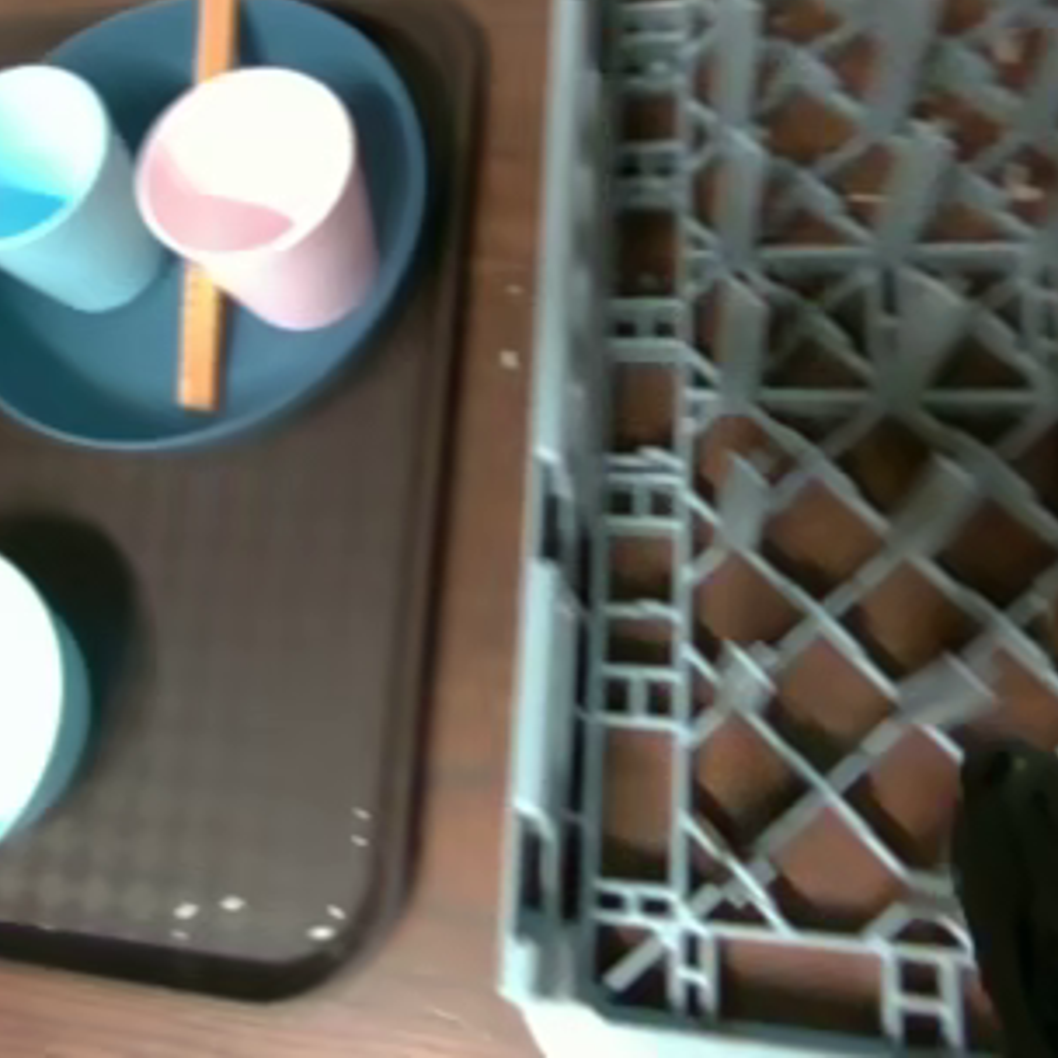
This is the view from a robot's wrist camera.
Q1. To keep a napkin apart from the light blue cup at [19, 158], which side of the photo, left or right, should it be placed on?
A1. right

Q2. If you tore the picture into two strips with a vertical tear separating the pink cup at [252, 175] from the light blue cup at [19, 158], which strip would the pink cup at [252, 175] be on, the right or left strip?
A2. right

